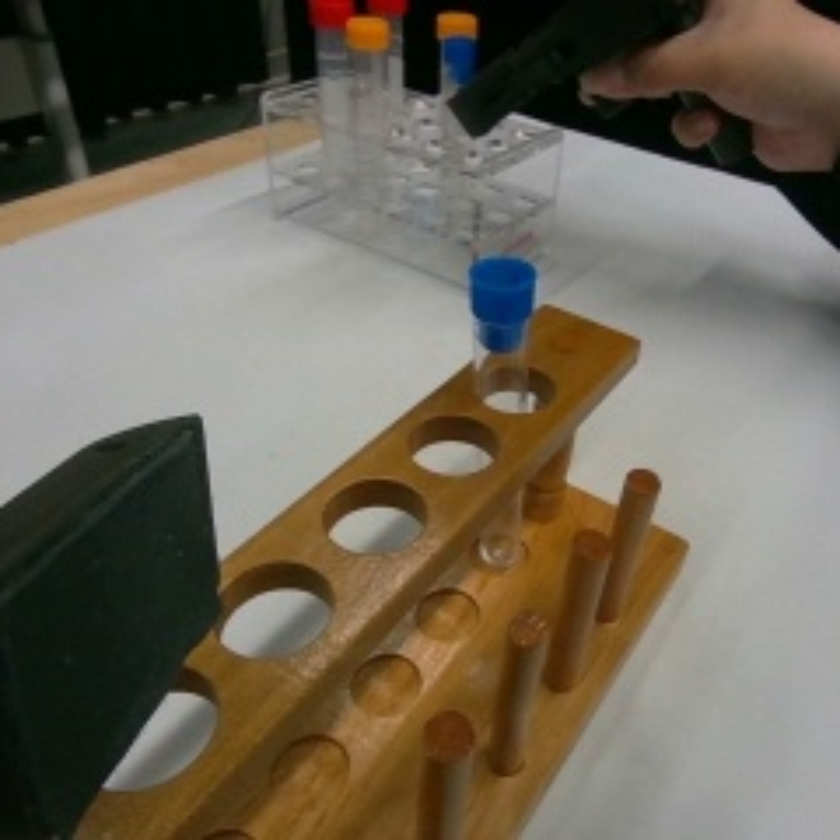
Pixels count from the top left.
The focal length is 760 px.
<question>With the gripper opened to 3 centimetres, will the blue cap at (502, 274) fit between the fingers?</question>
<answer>yes</answer>
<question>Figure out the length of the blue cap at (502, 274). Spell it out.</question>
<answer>two centimetres</answer>
